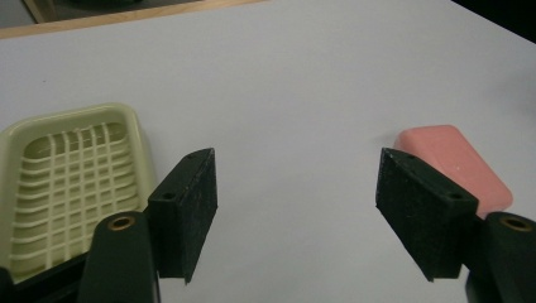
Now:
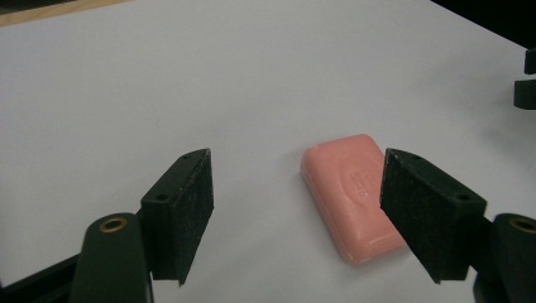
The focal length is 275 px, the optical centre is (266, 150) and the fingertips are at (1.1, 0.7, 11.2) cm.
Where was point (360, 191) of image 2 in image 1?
[452, 165]
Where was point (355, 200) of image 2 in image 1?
[449, 171]
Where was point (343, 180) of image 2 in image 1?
[437, 157]
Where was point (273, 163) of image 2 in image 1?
[367, 143]
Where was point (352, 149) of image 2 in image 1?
[440, 135]
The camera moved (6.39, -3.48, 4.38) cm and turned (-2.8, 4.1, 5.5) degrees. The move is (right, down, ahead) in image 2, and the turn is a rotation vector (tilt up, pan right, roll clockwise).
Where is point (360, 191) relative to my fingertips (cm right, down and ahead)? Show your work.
Same point in image 1: (452, 165)
Lens distortion: small
With the camera's turn undone = (452, 165) rotated by (2.8, -4.1, -5.5) degrees = (425, 135)
Shift in x = 425 - 360 = 65 px
Pixels from centre = 425 - 266 = 159 px
Depth = (focal length · move right - pixels from centre · move ahead) / shift = (275 · 6.39 - 159 · 4.38) / 65 = (1757.25 - 696.42) / 65 = 1060.83 / 65 = 16.3 cm
Right of the camera = (x - centre x) · depth / focal length = (360 - 266) · 16.3 / 275 = 5.6 cm
Down from the camera = (y - centre y) · depth / focal length = (191 - 150) · 16.3 / 275 = 2.4 cm
Offset = (right, down, depth) - fingertips = (5.6, 2.4, 16.3) - (1.1, 0.7, 11.2) = (4.5, 1.7, 5.1) cm
Would the fingertips close on that exact spot? no
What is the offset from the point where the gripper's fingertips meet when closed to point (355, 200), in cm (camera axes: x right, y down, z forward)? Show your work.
Same point in image 1: (449, 171)
Lens distortion: small
With the camera's turn undone = (449, 171) rotated by (2.8, -4.1, -5.5) degrees = (422, 141)
Shift in x = 422 - 355 = 67 px
Pixels from centre = 422 - 266 = 156 px
Depth = (focal length · move right - pixels from centre · move ahead) / shift = (275 · 6.39 - 156 · 4.38) / 67 = (1757.25 - 683.28) / 67 = 1073.97 / 67 = 16.0 cm
Right of the camera = (x - centre x) · depth / focal length = (355 - 266) · 16.0 / 275 = 5.2 cm
Down from the camera = (y - centre y) · depth / focal length = (200 - 150) · 16.0 / 275 = 2.9 cm
Offset = (right, down, depth) - fingertips = (5.2, 2.9, 16.0) - (1.1, 0.7, 11.2) = (4.1, 2.2, 4.8) cm
Would the fingertips close on that exact spot? no
